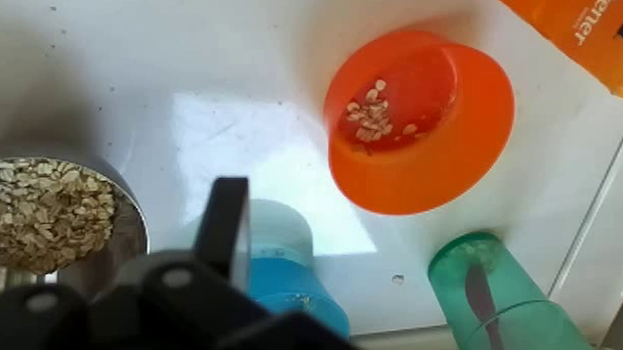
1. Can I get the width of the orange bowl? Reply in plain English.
4.4 inches
